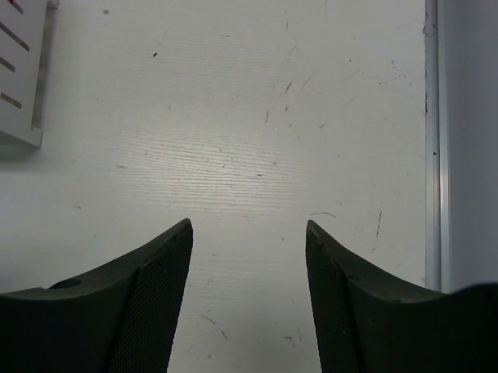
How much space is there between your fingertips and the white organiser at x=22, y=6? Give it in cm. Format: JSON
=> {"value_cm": 35.0}
